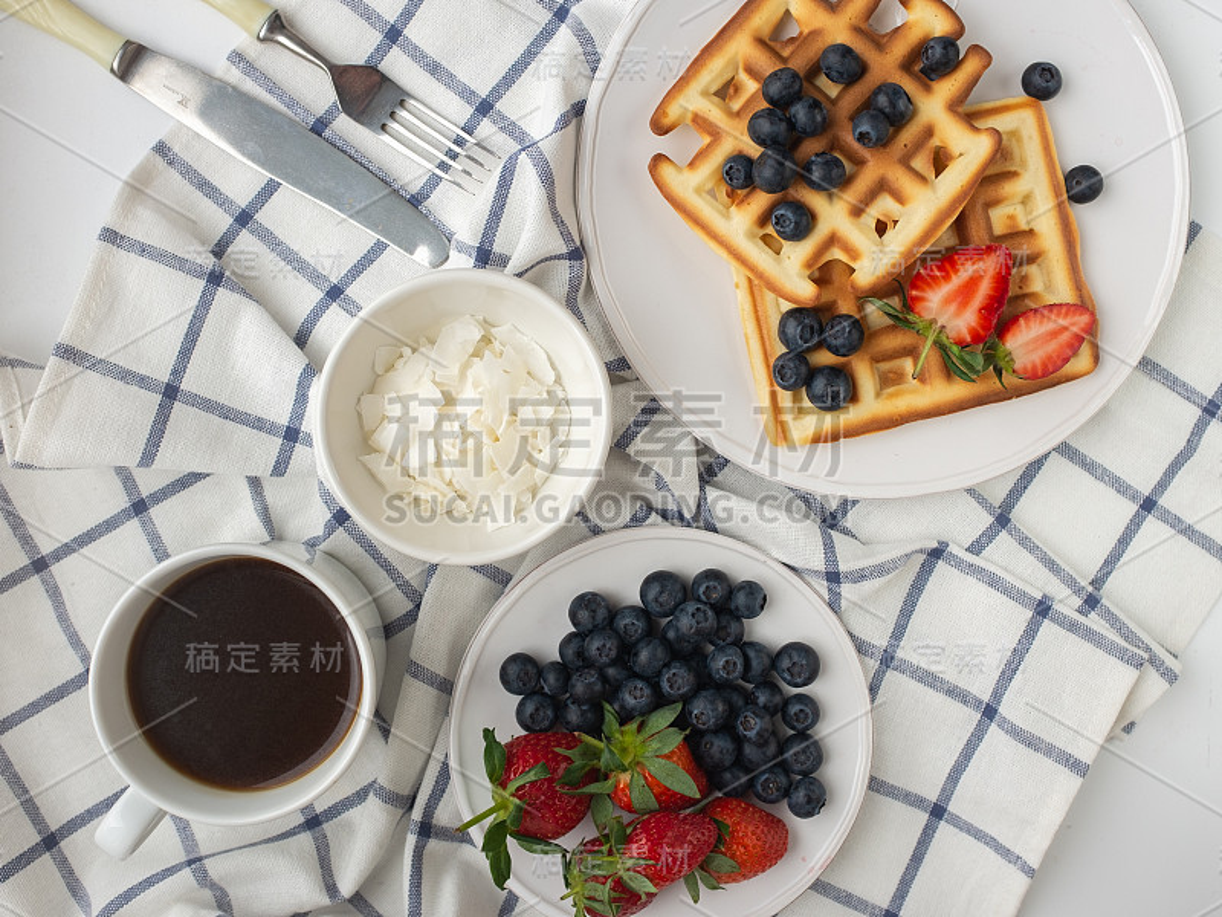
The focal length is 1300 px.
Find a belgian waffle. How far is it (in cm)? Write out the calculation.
Location: (897, 349)
Opposite edges: (769, 437), (1062, 190)
Apparent size = √((1062 − 769)² + (437 − 190)²) = 383 px
Actual size ≈ 15.2 cm
Distance from the camera = focal length × actual size / apparent size = 1300 × 15.2 / 383 = 51.6 cm
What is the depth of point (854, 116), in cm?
50.4
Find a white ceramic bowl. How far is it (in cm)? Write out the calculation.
Location: (426, 323)
Opposite edges: (344, 506), (576, 320)
Apparent size = √((576 − 344)² + (506 − 320)²) = 297 px
Actual size ≈ 11.1 cm
Distance from the camera = focal length × actual size / apparent size = 1300 × 11.1 / 297 = 48.6 cm
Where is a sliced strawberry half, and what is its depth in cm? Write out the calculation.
Location: (1042, 340)
Opposite edges: (993, 366), (1094, 314)
Apparent size = √((1094 − 993)² + (366 − 314)²) = 114 px
Actual size ≈ 4.4 cm
Distance from the camera = focal length × actual size / apparent size = 1300 × 4.4 / 114 = 50.2 cm
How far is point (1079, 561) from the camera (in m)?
0.546
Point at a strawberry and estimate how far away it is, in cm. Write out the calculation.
Location: (527, 797)
Opposite edges: (503, 887), (546, 732)
Apparent size = √((546 − 503)² + (887 − 732)²) = 161 px
Actual size ≈ 6.1 cm
Distance from the camera = focal length × actual size / apparent size = 1300 × 6.1 / 161 = 49.3 cm
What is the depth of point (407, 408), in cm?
48.7
